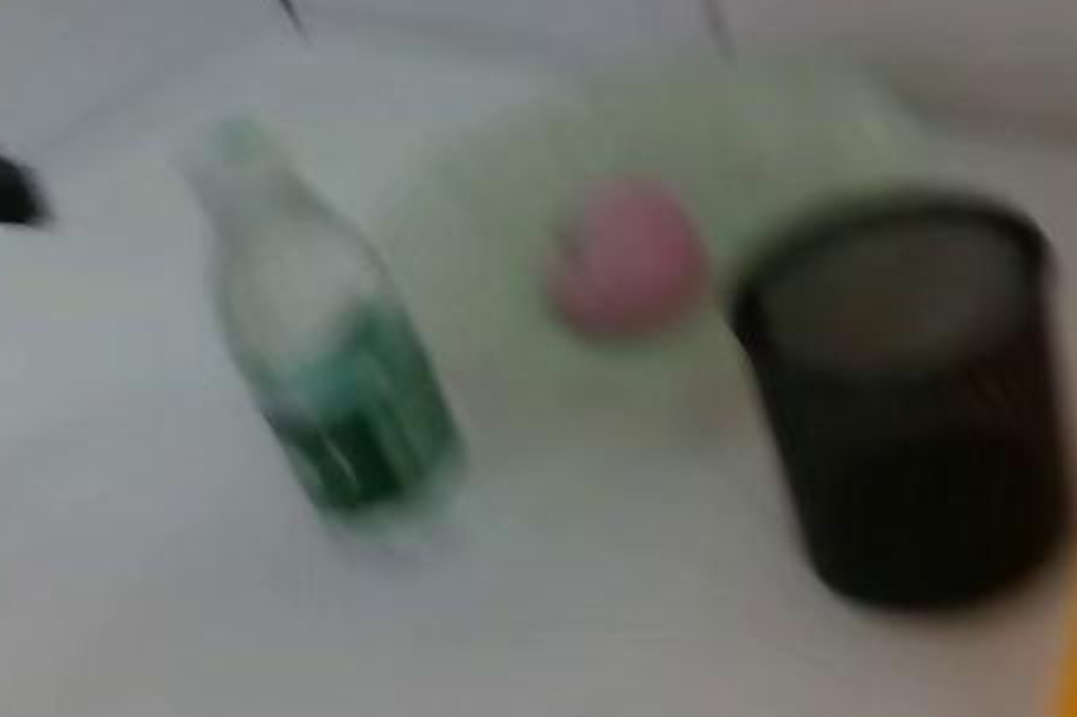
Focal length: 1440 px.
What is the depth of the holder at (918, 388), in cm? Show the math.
Actual size ≈ 11.8 cm
Edge pixels: (881, 197), (921, 611)
Apparent size = sqrt((921 - 881)^2 + (611 - 197)^2) = 416 px
Depth = focal length * actual size / apparent size = 1440 * 11.8 / 416 = 40.8 cm
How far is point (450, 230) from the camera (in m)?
0.615
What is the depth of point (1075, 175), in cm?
51.8
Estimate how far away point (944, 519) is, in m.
0.395
